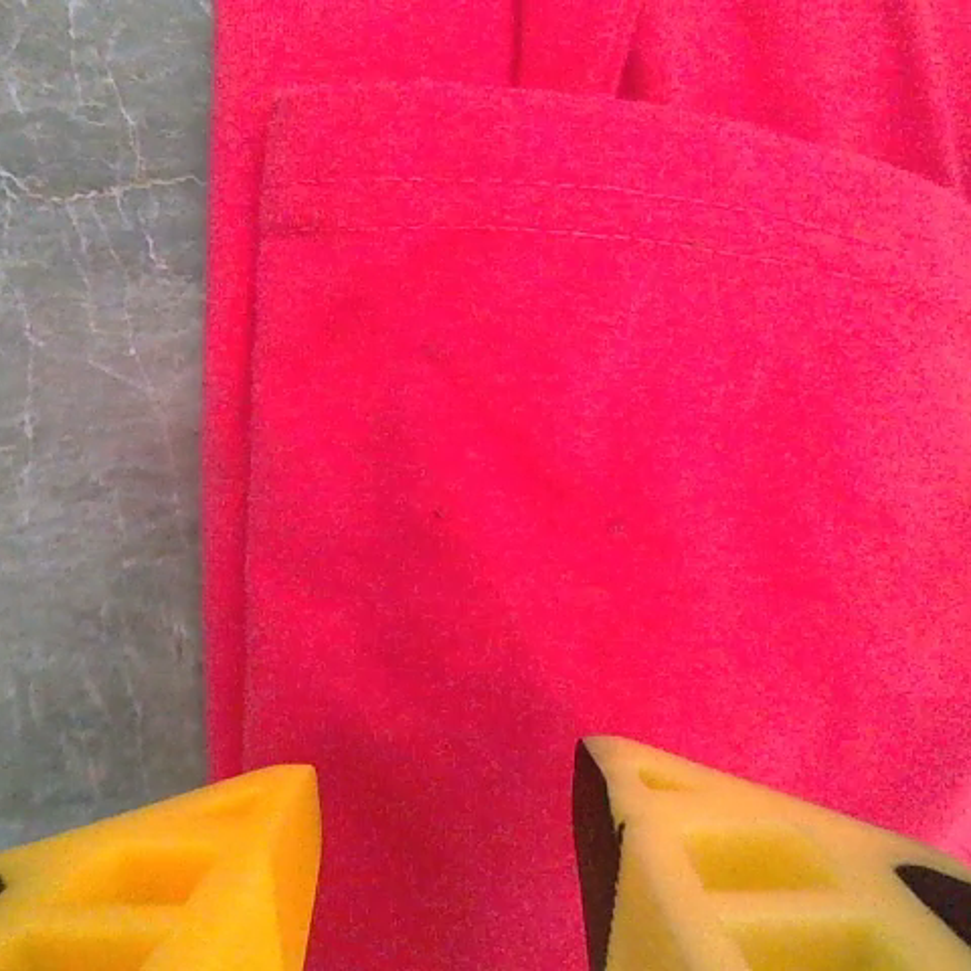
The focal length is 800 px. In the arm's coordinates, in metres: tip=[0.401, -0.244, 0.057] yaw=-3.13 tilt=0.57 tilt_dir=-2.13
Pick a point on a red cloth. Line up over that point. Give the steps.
Red cloth: pixel (607, 466)
Where the gripper would land: (395, 729)
Offset right in the image ≈ 0.033 m
Offset up in the image ≈ 0.039 m
Image right, in the arm's axes = (cos(yaw), sin(yaw)) = (cos(-3.13), sin(-3.13)) = (-1.000, -0.012)
Image up, in the arm's axes = (-sin(yaw), cos(yaw)) = (0.012, -1.000)
Move = offset right × image right + offset up × image up = 0.033 × (-1.000, -0.012) + 0.039 × (0.012, -1.000) = (-0.033, -0.039) m
Target = tip + move = (0.401, -0.244) + (-0.033, -0.039) = (0.368, -0.283) m
Length of the move = √((-0.033)² + (-0.039)²) = 0.051 m
Lined up to begin with (within 0.02 m)? 0.051 ≥ 0.02, so no
